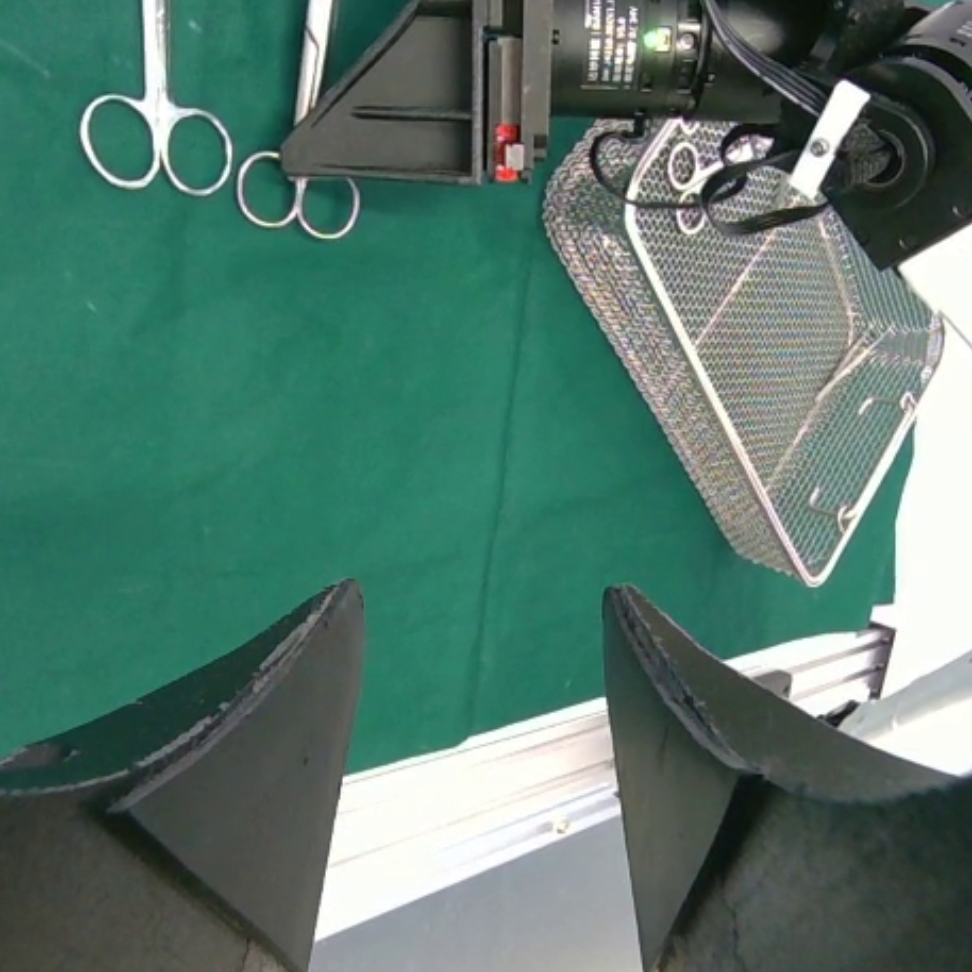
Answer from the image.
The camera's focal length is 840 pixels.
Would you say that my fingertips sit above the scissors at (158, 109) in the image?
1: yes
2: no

2

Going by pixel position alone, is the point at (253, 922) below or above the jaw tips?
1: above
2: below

2

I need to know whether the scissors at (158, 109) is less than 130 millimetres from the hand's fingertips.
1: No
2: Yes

1

